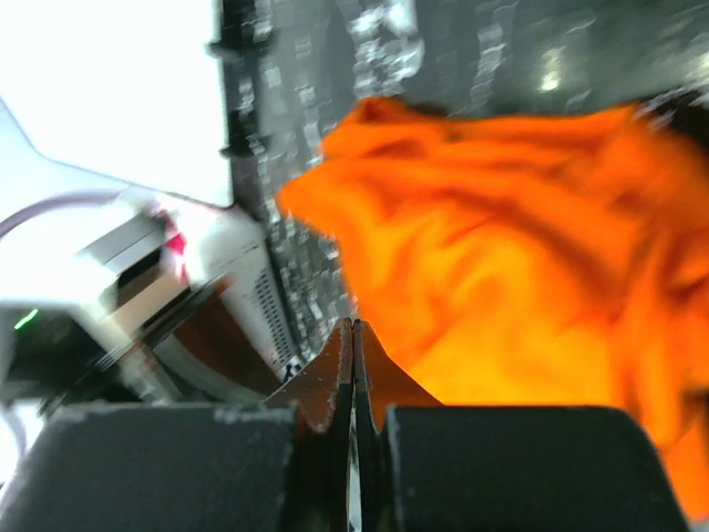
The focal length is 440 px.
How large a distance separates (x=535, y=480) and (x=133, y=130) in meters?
0.656

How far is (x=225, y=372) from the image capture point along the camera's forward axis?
258mm

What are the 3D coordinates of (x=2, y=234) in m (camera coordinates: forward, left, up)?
(0.645, 0.536, 0.055)

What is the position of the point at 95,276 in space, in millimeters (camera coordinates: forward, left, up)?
(221, 135, -3)

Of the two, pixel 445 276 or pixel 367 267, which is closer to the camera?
pixel 445 276

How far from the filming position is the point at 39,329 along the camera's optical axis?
26.5 centimetres

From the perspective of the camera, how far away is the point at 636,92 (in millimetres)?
141

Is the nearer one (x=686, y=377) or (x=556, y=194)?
(x=686, y=377)

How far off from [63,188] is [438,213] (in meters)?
0.700

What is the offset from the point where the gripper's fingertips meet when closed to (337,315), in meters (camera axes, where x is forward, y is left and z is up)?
(0.350, 0.023, -0.032)

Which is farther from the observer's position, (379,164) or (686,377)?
(379,164)

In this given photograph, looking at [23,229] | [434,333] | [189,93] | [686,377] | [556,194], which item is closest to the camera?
[686,377]

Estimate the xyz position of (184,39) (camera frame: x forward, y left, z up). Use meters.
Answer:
(0.432, 0.176, 0.233)

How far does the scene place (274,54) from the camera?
1.221 ft

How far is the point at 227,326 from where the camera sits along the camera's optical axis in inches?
10.59

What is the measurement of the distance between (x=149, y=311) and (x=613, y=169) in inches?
9.65

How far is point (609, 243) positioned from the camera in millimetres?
147

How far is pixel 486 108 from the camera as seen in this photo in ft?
0.644

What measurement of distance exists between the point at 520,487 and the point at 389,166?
0.201 m

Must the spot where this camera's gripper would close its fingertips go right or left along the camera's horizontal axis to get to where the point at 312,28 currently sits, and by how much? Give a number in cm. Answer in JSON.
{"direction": "left", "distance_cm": 3.0}

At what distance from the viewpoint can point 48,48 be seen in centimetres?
49.3

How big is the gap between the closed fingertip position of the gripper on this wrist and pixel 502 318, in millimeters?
69

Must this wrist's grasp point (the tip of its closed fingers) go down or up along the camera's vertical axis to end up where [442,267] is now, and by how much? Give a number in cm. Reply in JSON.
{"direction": "up", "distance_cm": 2.1}

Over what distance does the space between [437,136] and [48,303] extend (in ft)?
0.874

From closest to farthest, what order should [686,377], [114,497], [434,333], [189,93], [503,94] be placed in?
[114,497] → [686,377] → [503,94] → [434,333] → [189,93]

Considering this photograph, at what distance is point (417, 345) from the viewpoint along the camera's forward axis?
0.741 feet

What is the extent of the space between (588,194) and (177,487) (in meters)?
0.159
